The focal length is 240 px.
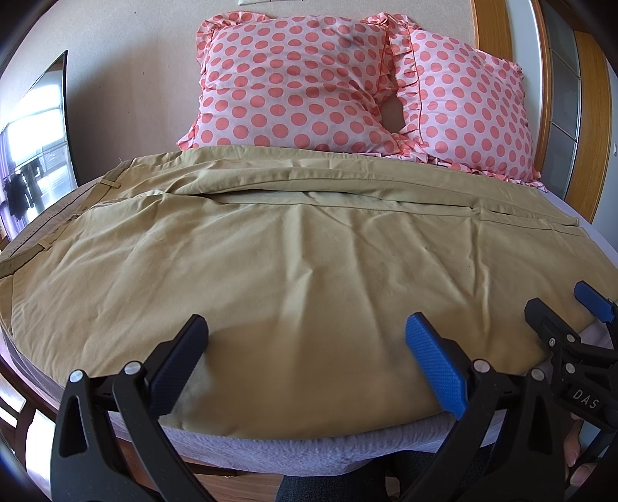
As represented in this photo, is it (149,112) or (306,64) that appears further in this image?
(149,112)

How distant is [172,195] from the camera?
0.22 metres

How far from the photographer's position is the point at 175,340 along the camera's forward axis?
81 millimetres

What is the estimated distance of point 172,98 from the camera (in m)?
0.48

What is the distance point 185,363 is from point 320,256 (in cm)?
10.7

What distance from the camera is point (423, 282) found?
138 mm

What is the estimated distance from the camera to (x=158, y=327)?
4.24 inches

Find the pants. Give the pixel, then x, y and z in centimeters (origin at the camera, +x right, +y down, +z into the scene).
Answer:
(293, 262), at (-0.9, 0.7, 15.4)

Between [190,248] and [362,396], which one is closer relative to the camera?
[362,396]

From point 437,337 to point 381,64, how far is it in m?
0.59

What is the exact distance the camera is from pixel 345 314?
120mm

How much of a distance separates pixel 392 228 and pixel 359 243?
4.1 centimetres

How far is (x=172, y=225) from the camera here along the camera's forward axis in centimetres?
19.0

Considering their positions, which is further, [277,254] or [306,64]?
[306,64]

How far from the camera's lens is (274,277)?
0.14m

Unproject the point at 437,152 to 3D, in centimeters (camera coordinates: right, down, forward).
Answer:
(26.2, -20.1, 39.8)

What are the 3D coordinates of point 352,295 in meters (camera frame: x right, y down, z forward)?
(0.025, 0.025, 0.131)

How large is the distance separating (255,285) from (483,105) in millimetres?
554
